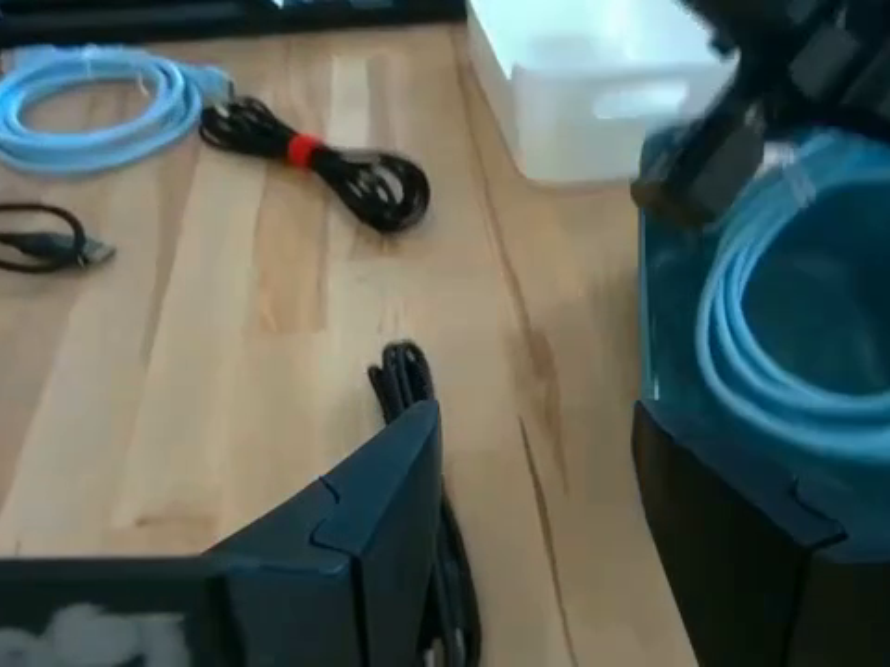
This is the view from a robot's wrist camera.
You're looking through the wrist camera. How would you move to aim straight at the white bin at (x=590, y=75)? 4.1 cm to the right, 7.1 cm up
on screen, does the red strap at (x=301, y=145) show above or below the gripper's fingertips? above
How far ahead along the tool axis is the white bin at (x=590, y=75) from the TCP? approximately 25.1 cm
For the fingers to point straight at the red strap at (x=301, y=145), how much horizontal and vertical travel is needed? 13.3 cm to the left, 3.2 cm up
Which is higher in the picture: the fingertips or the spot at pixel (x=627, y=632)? the fingertips
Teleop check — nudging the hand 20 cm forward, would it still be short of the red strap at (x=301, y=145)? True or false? true
